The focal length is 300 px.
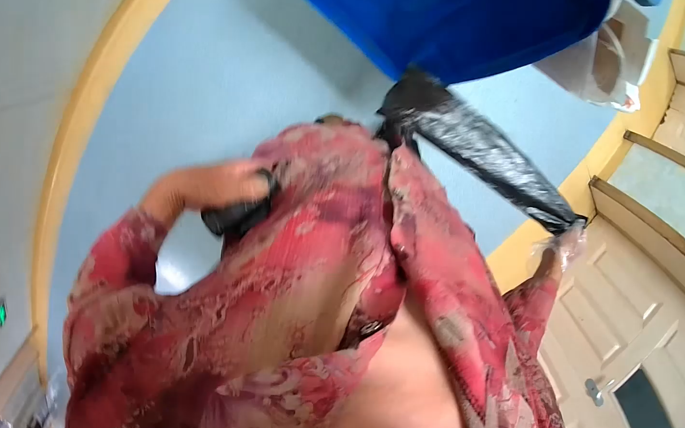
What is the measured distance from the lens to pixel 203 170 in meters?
0.289

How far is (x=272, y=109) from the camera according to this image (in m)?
1.064

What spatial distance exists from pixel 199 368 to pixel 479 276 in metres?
0.245

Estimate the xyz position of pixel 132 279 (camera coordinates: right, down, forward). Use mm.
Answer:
(-231, 76, 263)

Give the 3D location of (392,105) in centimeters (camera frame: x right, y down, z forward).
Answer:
(7.3, -15.5, 40.3)

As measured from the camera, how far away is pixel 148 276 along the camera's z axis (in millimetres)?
279

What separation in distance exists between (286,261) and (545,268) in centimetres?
44.6

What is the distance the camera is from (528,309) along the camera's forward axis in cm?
37.5

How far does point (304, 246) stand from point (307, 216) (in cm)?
3.8

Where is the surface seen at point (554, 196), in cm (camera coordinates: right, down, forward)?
(38.8, -2.7, 43.7)

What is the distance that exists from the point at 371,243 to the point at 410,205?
0.093 metres

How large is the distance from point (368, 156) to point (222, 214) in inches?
7.56

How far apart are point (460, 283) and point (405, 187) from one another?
0.132 m

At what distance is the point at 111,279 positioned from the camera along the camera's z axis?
243mm

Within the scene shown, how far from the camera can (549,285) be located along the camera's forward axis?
1.268 ft

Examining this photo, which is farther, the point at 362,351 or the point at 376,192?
the point at 376,192

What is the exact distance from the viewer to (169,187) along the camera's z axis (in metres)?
0.280

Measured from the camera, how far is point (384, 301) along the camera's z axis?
0.184 metres

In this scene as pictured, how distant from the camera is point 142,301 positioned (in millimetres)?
200
